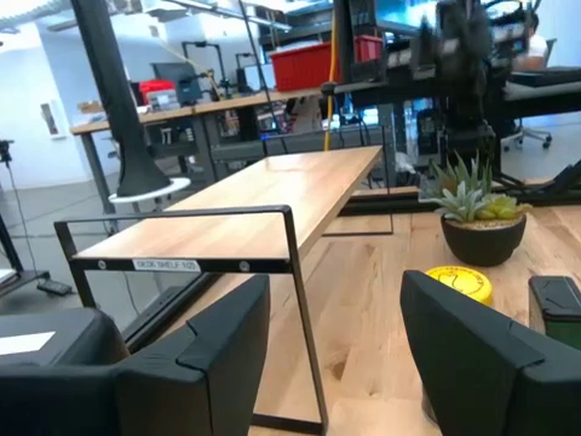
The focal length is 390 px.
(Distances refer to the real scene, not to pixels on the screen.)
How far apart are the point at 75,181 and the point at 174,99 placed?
7.387 feet

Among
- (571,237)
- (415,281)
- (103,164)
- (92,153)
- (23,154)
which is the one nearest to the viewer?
(415,281)

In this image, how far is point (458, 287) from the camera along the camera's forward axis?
252 mm

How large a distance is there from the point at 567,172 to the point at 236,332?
0.75 metres

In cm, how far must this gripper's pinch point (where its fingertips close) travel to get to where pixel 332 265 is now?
46.4

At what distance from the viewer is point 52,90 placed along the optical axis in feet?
15.01

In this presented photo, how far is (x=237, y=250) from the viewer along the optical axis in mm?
282

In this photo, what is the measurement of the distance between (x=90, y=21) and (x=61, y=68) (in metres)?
3.43

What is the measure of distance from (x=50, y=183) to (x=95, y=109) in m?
1.93

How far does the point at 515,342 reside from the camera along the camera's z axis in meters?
0.06

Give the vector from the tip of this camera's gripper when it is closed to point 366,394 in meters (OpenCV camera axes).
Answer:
(0.050, 0.129, 0.218)

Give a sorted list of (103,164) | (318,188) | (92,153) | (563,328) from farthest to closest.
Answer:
1. (103,164)
2. (92,153)
3. (318,188)
4. (563,328)

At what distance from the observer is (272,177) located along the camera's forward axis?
0.50 metres

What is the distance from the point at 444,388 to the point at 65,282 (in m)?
3.00

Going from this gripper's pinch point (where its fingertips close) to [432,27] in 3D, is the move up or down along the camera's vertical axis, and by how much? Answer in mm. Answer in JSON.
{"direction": "up", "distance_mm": 263}

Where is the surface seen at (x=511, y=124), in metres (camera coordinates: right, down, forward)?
(0.556, -0.236, 0.963)

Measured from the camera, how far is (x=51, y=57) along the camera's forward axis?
4.52 m

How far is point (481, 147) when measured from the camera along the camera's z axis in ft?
2.07

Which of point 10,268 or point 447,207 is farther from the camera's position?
point 10,268

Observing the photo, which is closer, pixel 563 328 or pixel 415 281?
pixel 415 281

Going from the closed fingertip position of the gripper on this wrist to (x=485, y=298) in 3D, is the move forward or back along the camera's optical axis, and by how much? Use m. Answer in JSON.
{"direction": "forward", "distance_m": 0.133}

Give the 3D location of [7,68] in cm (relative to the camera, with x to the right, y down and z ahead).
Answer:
(-316.5, -167.6, 448.5)

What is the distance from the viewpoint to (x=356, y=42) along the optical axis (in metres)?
1.18

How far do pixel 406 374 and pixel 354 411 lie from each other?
0.198 feet

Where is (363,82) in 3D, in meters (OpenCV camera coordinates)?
(0.205, -0.376, 1.089)

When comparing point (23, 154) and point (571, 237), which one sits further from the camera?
point (23, 154)

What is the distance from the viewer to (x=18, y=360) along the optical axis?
17.7cm
